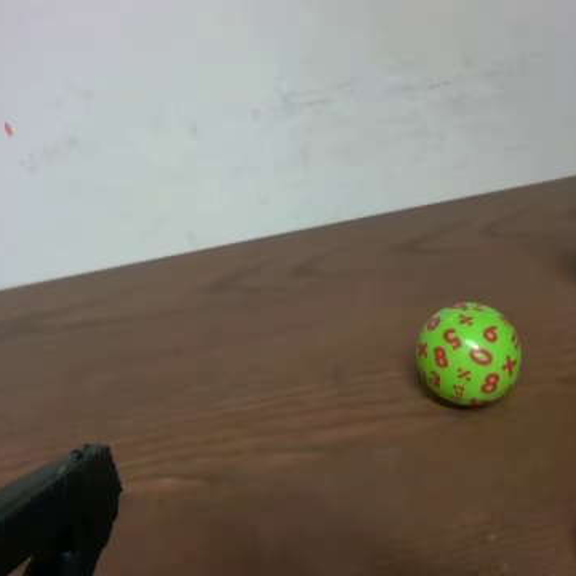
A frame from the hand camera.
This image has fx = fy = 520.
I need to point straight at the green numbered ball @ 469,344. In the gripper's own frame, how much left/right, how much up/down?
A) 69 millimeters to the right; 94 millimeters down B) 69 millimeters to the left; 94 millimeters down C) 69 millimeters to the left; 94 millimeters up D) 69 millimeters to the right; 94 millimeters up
A
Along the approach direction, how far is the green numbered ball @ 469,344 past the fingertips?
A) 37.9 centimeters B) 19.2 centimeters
B
